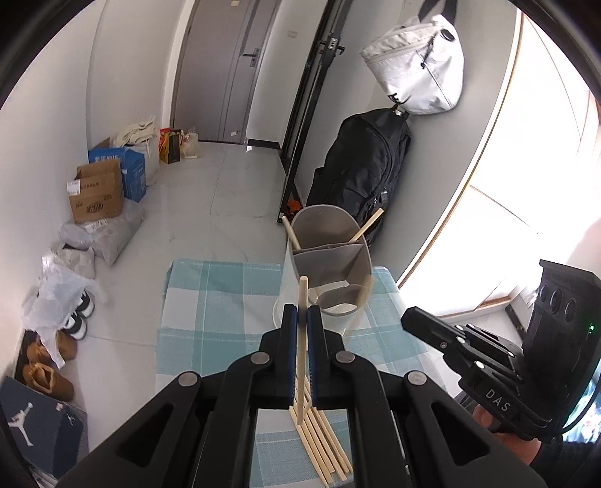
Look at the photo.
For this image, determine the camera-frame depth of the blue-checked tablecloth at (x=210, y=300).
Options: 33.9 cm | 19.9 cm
33.9 cm
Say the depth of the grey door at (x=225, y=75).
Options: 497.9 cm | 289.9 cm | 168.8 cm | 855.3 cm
168.8 cm
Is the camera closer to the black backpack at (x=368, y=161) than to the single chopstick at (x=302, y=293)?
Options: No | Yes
No
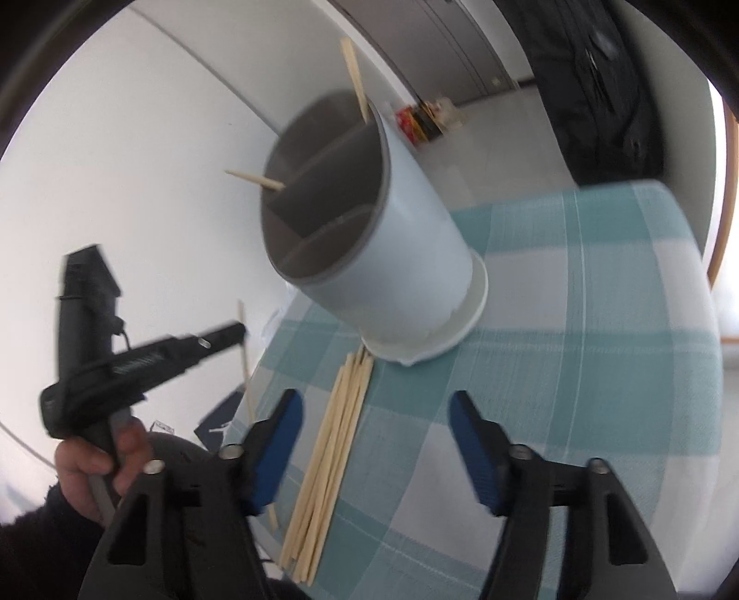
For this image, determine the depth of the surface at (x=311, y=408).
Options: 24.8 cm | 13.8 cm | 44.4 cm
24.8 cm
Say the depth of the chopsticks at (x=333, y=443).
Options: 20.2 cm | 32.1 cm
20.2 cm
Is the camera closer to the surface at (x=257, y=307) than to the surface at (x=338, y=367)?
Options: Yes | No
No
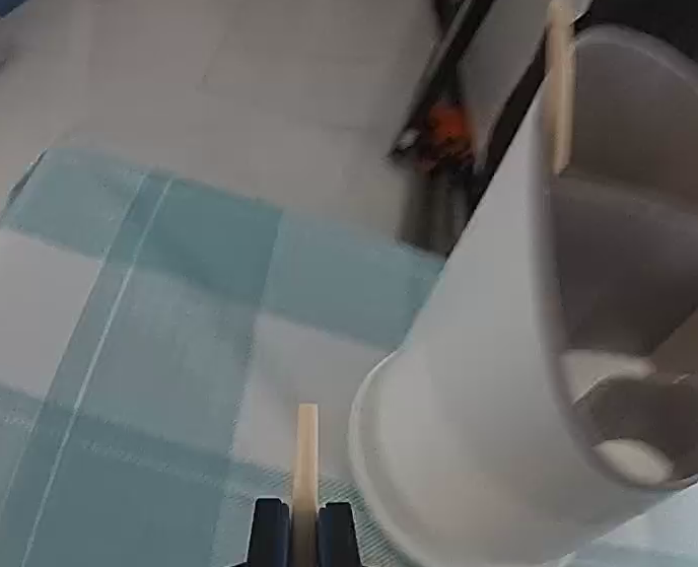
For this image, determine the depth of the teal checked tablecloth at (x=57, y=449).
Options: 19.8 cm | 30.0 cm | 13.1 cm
19.8 cm
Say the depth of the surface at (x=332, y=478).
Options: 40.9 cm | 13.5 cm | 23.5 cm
23.5 cm
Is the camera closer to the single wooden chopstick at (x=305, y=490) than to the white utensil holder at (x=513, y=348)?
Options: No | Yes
Yes
